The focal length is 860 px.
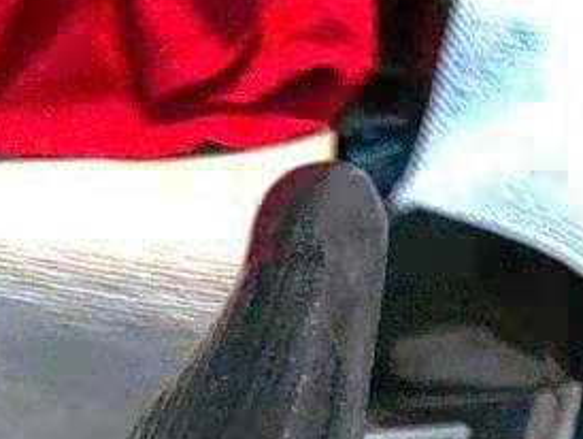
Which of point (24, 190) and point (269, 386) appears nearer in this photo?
point (269, 386)

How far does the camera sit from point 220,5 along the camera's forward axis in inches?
8.99

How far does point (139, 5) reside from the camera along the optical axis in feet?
0.733

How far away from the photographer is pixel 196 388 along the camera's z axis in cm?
6.9

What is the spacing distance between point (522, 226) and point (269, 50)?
0.087m

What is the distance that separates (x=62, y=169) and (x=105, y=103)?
20 millimetres

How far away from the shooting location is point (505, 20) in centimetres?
21.3

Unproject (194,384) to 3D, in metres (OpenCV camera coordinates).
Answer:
(-0.007, 0.013, 0.069)

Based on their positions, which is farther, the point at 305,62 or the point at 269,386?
the point at 305,62

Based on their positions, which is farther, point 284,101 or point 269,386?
point 284,101

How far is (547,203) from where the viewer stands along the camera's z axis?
18.5 centimetres

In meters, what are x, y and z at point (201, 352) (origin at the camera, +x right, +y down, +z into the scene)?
(-0.007, 0.011, 0.073)

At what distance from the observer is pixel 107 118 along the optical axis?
9.13 inches

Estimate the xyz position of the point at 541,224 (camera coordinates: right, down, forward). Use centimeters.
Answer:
(5.5, 0.1, 18.3)

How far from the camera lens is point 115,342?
0.205m

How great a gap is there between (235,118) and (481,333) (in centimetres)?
8.7

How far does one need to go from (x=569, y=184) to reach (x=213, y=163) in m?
0.094

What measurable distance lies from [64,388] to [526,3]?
0.147 meters

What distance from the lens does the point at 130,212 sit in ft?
0.706

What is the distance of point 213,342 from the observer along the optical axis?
0.238 ft
